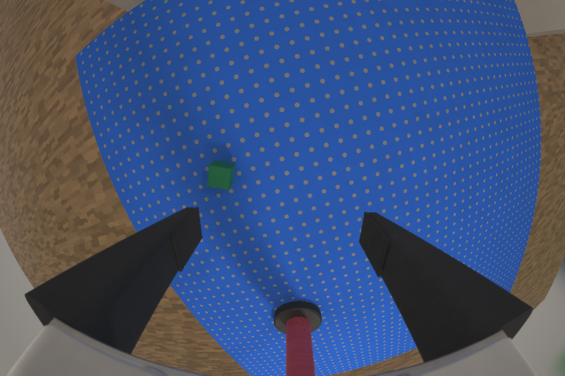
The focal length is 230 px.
jaw alignment to the point at x=462, y=251 (centimeters)	right 36.1, down 17.6
offset to the point at x=415, y=116, gripper frame (centimeters)	right 18.4, up 6.3, forward 19.1
TCP to the point at x=179, y=170 along tool axis (centimeters)	19.3
jaw tips to the block at pixel x=220, y=175 forward along the gripper's pointing direction (centimeters)	16.5
the point at x=179, y=170 lateral side vs the fingertips	left
the point at x=462, y=251 z-depth (centimeters)	34.4
gripper lateral delta to the block at pixel x=220, y=175 (centimeters)	left 7.5
